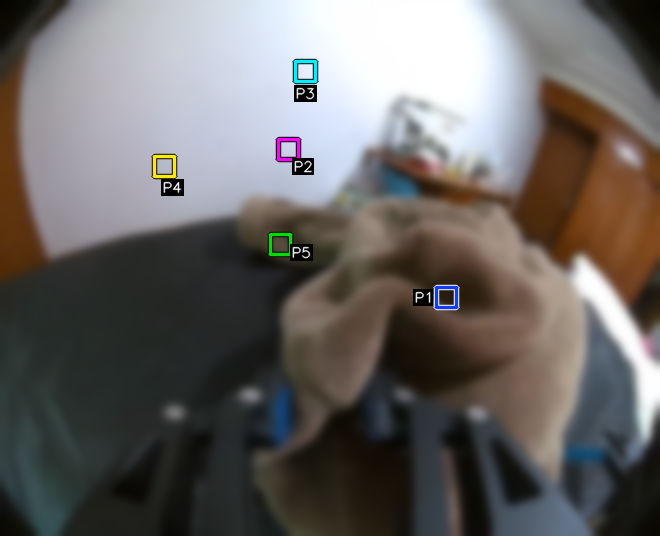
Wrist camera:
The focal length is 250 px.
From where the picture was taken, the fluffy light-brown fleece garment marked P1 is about 103 mm away.
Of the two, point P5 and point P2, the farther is point P2.
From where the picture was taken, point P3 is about 955 mm away.
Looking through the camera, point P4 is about 968 mm away.
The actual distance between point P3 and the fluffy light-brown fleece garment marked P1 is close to 1354 mm.
